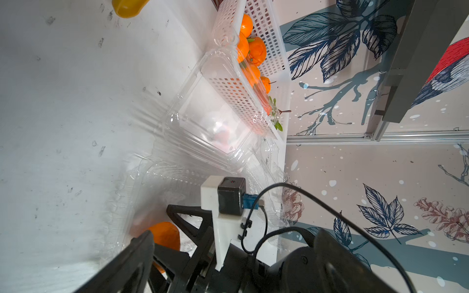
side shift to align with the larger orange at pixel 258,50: right by 63 millimeters
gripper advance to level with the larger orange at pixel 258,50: 416 millimeters
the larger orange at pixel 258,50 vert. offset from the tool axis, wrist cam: up by 96 millimeters
